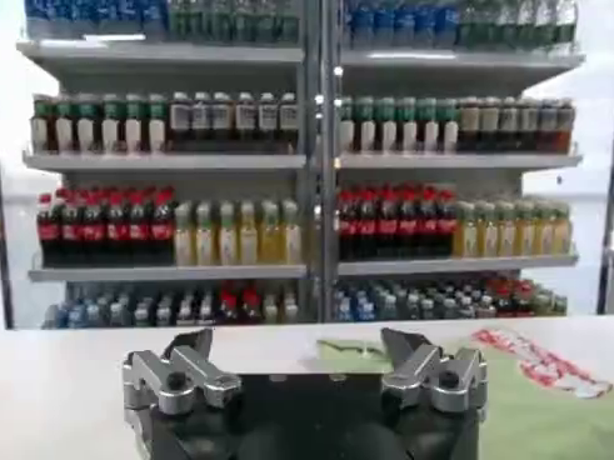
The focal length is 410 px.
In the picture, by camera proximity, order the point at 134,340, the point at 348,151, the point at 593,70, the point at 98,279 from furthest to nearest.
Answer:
the point at 593,70 → the point at 348,151 → the point at 98,279 → the point at 134,340

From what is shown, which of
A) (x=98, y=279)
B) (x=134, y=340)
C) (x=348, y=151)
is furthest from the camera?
(x=348, y=151)

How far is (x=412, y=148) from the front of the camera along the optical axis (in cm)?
145.5

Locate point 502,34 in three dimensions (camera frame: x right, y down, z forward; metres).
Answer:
(0.676, -0.681, 1.495)

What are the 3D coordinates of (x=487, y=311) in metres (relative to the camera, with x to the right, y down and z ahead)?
(0.628, 0.289, 1.493)

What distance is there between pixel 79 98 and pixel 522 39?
152.3 centimetres

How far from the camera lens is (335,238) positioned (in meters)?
1.303

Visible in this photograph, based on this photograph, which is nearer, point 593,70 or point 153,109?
point 153,109

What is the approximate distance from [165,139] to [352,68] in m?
0.688

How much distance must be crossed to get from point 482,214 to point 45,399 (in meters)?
1.417

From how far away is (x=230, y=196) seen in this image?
160.3cm

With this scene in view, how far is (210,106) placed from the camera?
132.5 cm

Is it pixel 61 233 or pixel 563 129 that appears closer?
pixel 61 233

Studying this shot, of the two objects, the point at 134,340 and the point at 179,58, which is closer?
the point at 134,340

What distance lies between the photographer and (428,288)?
165.4cm

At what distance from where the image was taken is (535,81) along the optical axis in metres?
1.703

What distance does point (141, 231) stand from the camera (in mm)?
1290

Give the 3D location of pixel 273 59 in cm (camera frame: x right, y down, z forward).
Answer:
(-11.5, -56.9, 137.9)

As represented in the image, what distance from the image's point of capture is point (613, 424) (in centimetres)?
43.3

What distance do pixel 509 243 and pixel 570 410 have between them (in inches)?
45.16

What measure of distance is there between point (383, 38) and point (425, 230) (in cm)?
67.9

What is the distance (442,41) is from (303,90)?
0.517 meters

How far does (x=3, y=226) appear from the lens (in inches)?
45.05
